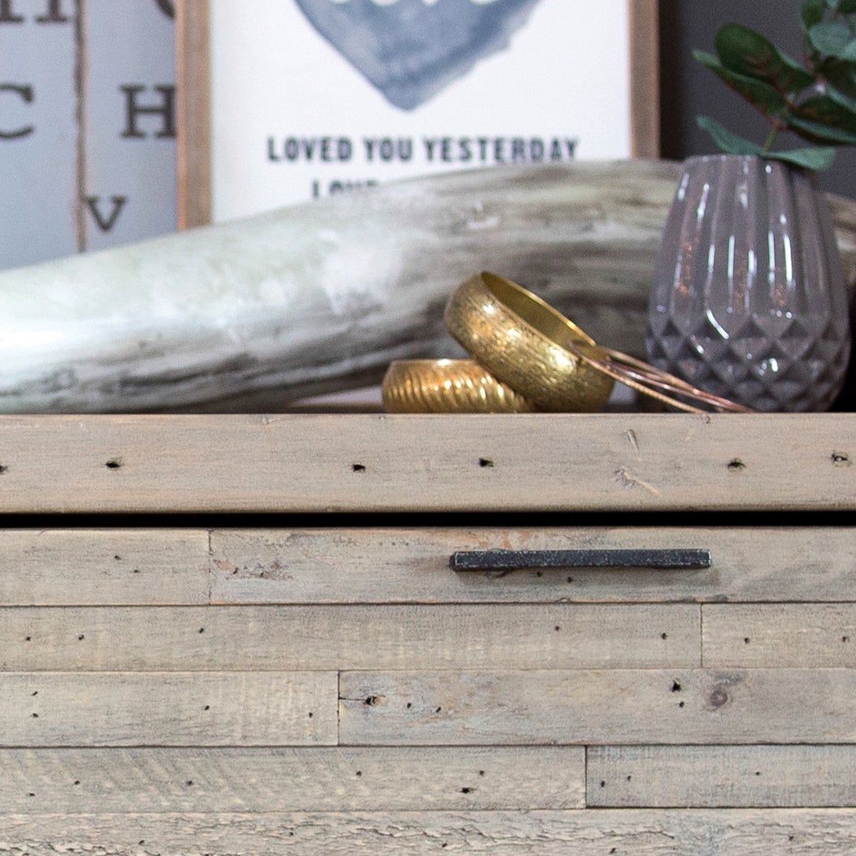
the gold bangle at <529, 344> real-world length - 8 cm
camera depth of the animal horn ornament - 133 cm
